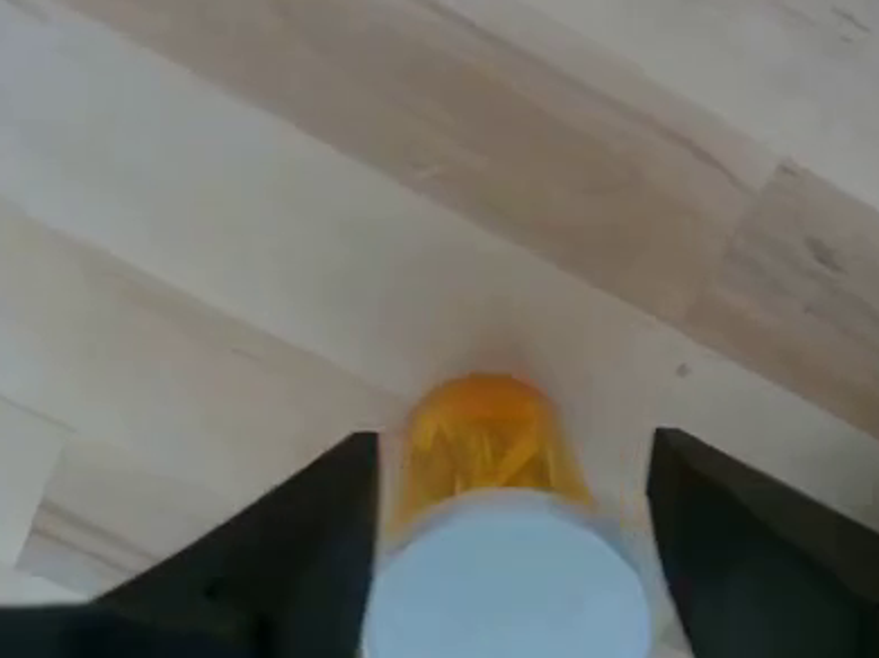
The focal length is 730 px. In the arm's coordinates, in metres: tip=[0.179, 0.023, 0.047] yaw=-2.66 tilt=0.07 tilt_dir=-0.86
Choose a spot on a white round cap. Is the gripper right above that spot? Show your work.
White round cap: pixel (508, 623)
Spot straight below the gripper: (516, 459)
Error right in the picture ≈ -0.001 m
Error up in the picture ≈ -0.021 m
Picture right, in the arm's axes = (cos(yaw), sin(yaw)) = (cos(-2.66), sin(-2.66)) = (-0.886, -0.463)
Picture up, in the arm's axes = (-sin(yaw), cos(yaw)) = (0.463, -0.886)
Move = error right × picture right + error up × picture up = -0.001 × (-0.886, -0.463) + (-0.021) × (0.463, -0.886) = (-0.009, 0.019) m
Goal = tip + move = (0.179, 0.023) + (-0.009, 0.019) = (0.170, 0.042) m
Distance to move = √((-0.009)² + 0.019²) = 0.021 m
Lined up (within 0.02 m)? 0.021 ≥ 0.02, so no
